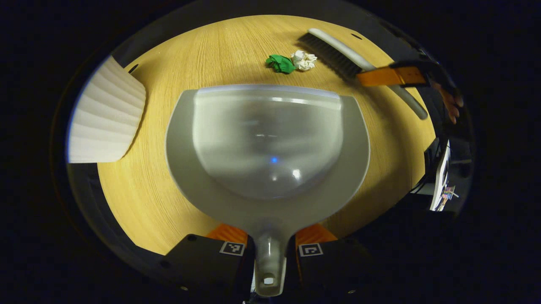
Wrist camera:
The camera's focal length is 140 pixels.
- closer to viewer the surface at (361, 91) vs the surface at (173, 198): the surface at (173, 198)
